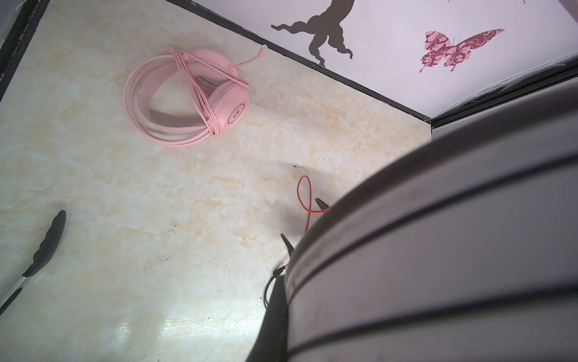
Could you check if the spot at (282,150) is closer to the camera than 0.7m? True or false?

True

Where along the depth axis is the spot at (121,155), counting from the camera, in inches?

15.1in

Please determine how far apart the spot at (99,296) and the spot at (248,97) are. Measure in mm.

427mm

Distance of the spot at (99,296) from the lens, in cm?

34.1cm

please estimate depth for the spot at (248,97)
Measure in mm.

435mm

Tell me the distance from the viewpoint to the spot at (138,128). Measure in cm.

39.6cm

